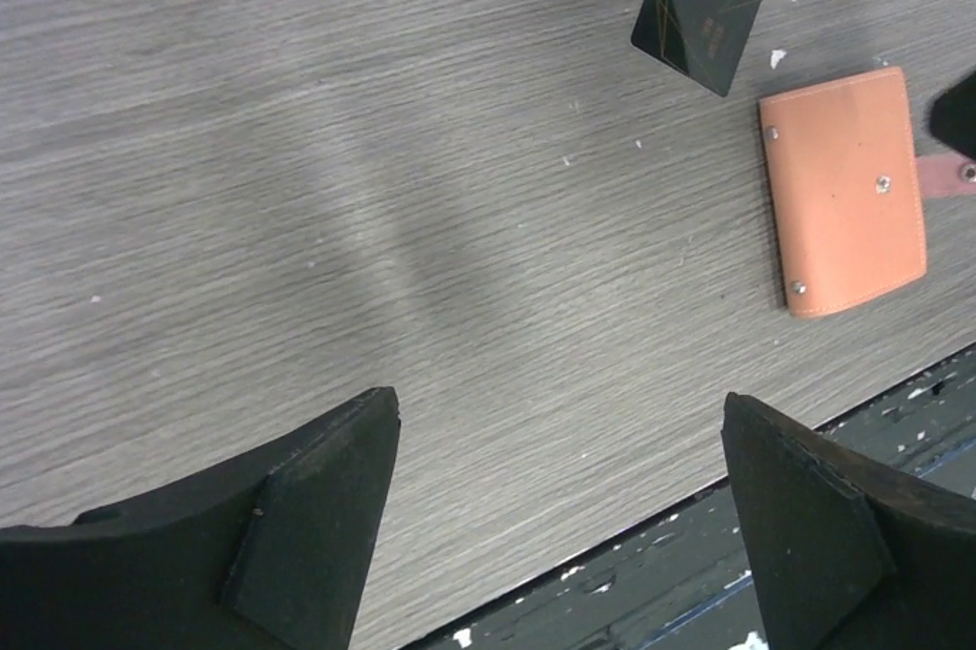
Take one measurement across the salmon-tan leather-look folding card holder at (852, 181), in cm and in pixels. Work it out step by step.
Real size ~ 10.4 cm
Edges: (849, 77), (900, 286)
Size in the image = sqrt((900 - 849)**2 + (286 - 77)**2) = 215 px
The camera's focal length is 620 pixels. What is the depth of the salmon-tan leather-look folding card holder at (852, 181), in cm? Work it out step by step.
Depth = focal length * real size / size in the image = 620 * 10.4 / 215 = 30.0 cm
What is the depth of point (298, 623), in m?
0.094
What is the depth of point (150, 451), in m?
0.217
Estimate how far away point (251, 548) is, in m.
0.080
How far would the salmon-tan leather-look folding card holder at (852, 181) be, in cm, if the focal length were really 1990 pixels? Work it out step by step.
Depth = focal length * real size / size in the image = 1990 * 10.4 / 215 = 96.3 cm
